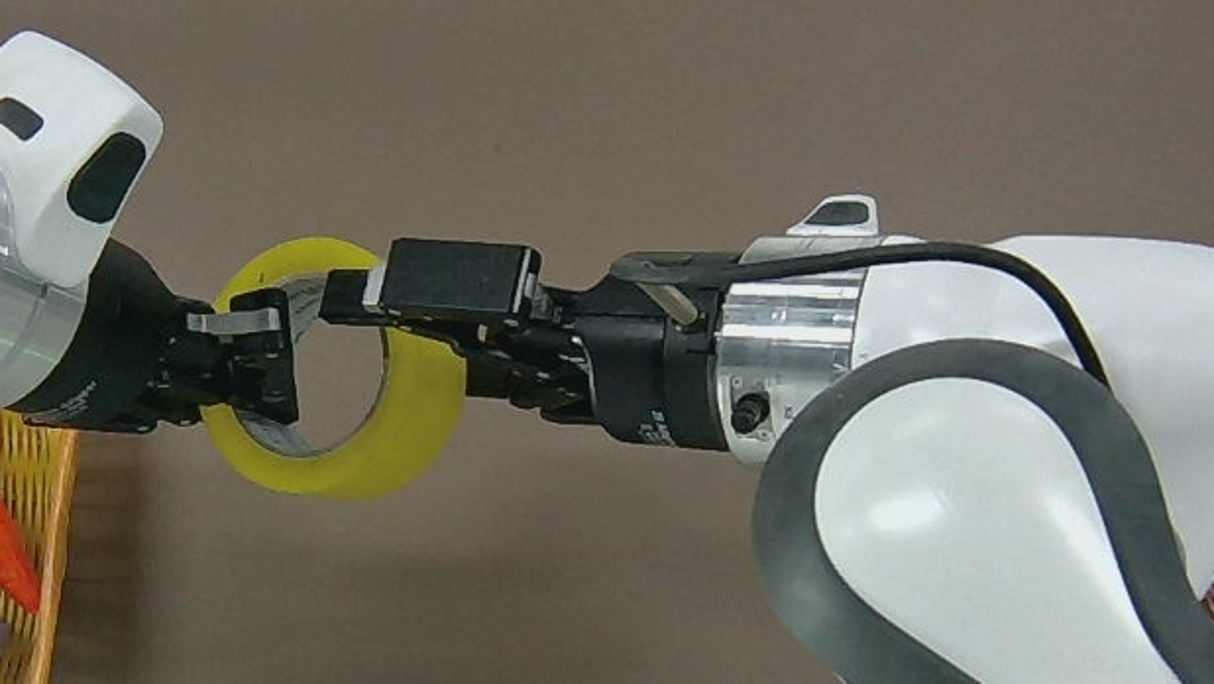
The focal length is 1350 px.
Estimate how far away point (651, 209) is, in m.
0.870
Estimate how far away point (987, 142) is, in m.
0.877
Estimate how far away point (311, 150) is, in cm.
87.6
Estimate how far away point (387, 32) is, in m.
0.880
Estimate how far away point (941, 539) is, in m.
0.323
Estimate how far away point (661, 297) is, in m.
0.486
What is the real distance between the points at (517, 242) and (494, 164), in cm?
5.5
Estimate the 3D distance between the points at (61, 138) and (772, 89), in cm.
56.7
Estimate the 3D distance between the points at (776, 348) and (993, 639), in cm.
16.1
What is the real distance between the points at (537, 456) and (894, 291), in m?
0.425
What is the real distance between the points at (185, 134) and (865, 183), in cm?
44.3
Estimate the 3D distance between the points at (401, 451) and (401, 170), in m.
0.359
